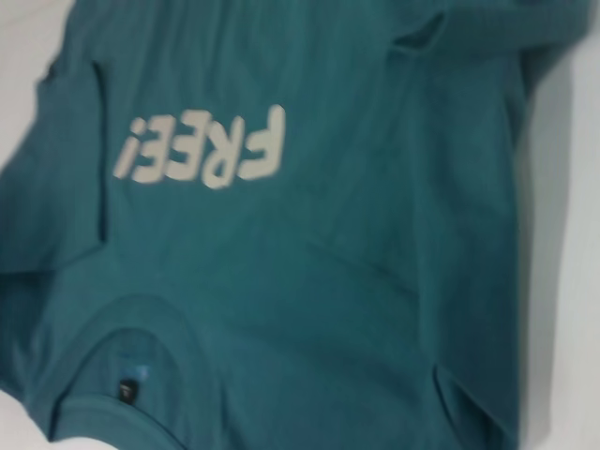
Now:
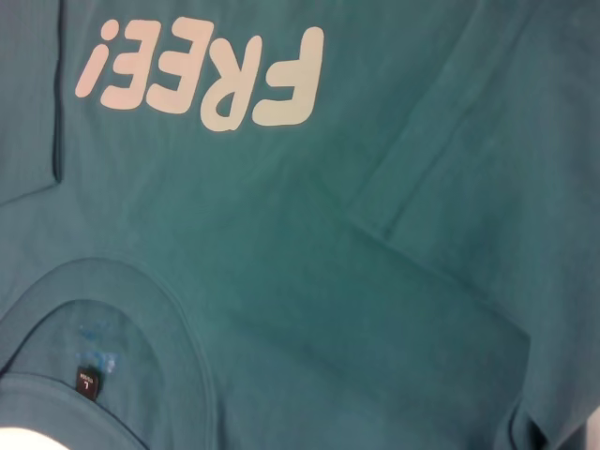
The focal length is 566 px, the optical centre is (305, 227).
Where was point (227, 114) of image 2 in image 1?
[221, 175]
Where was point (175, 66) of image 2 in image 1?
[184, 145]
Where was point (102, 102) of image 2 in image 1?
[133, 179]
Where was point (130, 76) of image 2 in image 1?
[153, 157]
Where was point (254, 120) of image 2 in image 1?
[240, 176]
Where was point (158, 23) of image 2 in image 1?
[171, 116]
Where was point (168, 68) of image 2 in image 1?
[179, 148]
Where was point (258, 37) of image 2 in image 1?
[238, 117]
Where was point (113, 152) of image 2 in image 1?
[142, 214]
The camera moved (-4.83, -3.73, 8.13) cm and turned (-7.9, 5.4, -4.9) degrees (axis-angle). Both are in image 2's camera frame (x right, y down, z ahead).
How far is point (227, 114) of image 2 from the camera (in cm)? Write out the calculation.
Match in image 1: (221, 175)
Lens distortion: small
With the camera's turn undone = (221, 175) rotated by (7.9, -5.4, 4.9) degrees = (171, 83)
Parallax in x = 171 - 227 = -56 px
Pixels from centre = 171 - 305 = -134 px
Depth = (focal length * move right - pixels from centre * move ahead) / parallax = (566 * (-4.83) - (-134) * 8.13) / (-56) = (-2733.78 - (-1089.42)) / (-56) = -1644.36 / (-56) = 29.4 cm
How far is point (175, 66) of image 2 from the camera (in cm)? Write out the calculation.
Match in image 1: (184, 145)
Lens distortion: small
With the camera's turn undone = (184, 145) rotated by (7.9, -5.4, 4.9) degrees = (133, 47)
Parallax in x = 133 - 175 = -42 px
Pixels from centre = 133 - 305 = -172 px
Depth = (focal length * move right - pixels from centre * move ahead) / parallax = (566 * (-4.83) - (-172) * 8.13) / (-42) = (-2733.78 - (-1398.36)) / (-42) = -1335.42 / (-42) = 31.8 cm
